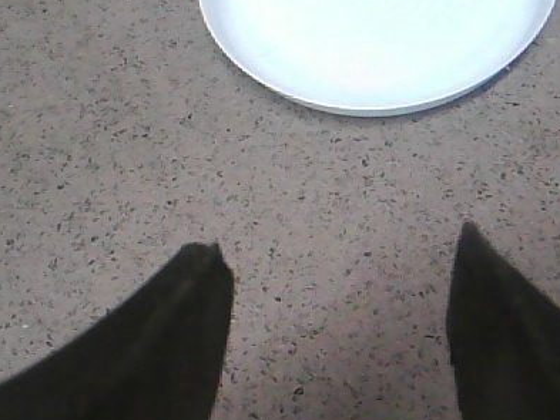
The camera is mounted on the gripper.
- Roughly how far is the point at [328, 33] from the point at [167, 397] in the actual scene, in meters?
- 0.278 meters.
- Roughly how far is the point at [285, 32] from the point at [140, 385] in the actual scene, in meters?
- 0.288 meters.
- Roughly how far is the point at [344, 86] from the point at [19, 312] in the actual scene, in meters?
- 0.173 meters.
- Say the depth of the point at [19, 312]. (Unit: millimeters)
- 313 millimeters.
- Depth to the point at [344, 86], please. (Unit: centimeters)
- 33.1 centimeters.
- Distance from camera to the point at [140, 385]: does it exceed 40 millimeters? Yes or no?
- Yes.
